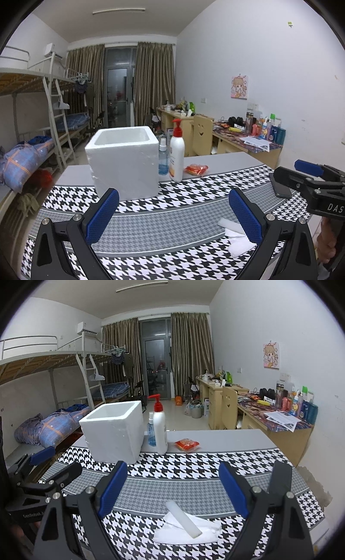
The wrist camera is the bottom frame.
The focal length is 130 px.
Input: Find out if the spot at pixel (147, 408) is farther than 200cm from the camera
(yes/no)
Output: Yes.
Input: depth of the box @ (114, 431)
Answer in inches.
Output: ~13.5in.
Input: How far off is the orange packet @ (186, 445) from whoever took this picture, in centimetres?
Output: ~44.6cm.
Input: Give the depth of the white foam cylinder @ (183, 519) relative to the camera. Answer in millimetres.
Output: ~217mm.
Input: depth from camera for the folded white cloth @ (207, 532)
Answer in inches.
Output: ~7.3in.
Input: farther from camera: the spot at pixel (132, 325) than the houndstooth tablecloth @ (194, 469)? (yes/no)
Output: Yes.
